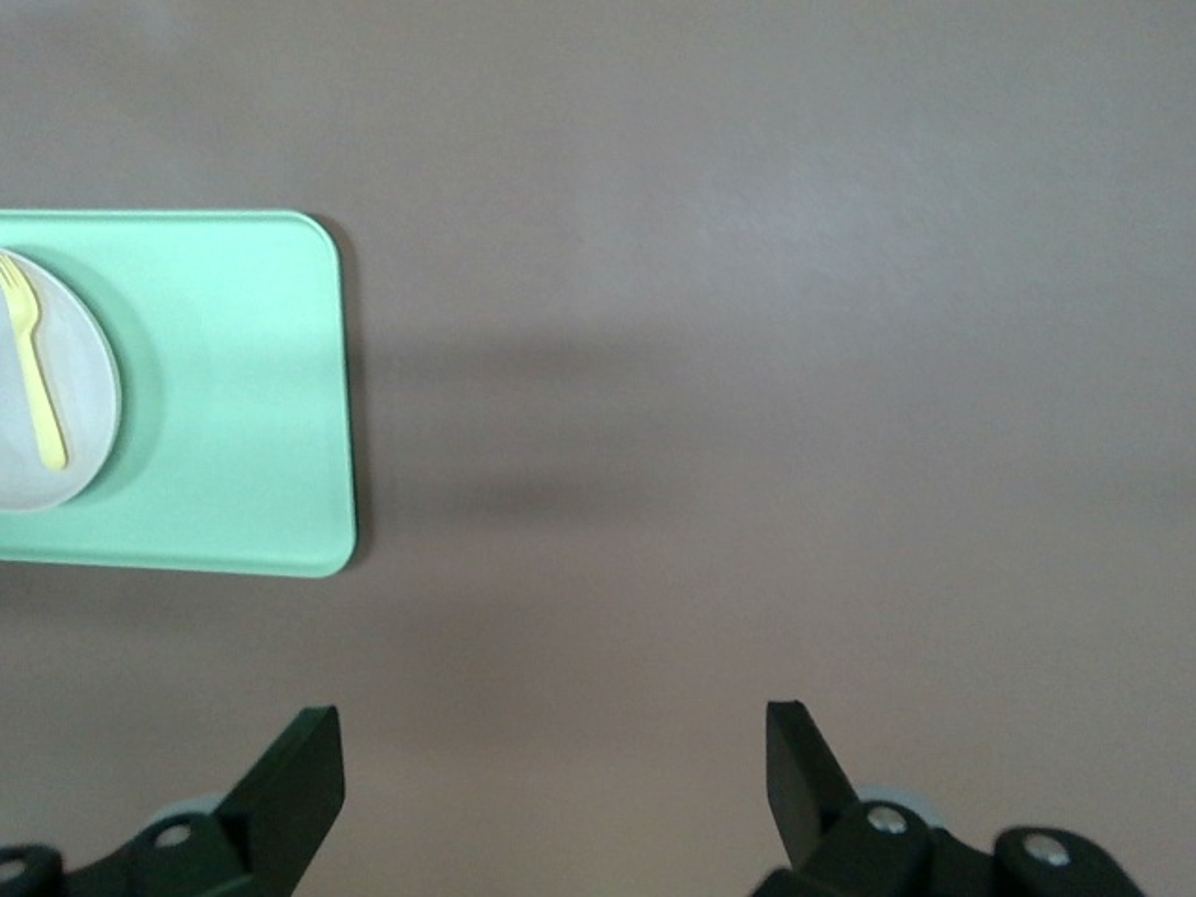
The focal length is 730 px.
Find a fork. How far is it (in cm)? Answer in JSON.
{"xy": [19, 290], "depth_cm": 51.8}
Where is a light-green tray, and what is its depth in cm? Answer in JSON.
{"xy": [227, 475], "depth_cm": 54.4}
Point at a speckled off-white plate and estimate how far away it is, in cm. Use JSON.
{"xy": [77, 359], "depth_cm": 53.3}
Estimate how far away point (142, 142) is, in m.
0.497
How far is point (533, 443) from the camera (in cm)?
51.6
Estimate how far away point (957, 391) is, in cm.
47.8
